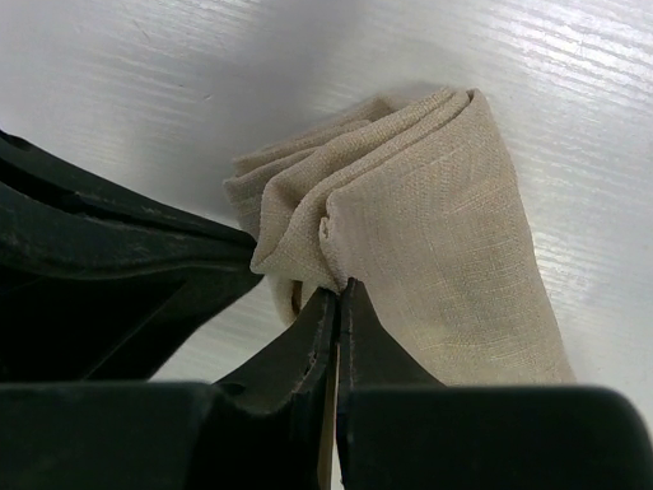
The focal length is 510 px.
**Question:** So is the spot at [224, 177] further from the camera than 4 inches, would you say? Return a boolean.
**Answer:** true

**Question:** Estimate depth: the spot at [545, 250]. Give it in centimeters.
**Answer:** 18.0 centimeters

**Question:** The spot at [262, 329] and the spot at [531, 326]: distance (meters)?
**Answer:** 0.107 meters

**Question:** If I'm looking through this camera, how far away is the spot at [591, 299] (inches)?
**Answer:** 7.2 inches

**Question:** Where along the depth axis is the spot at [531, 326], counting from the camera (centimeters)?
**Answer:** 17.1 centimeters

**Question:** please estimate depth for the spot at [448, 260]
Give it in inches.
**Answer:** 6.4 inches

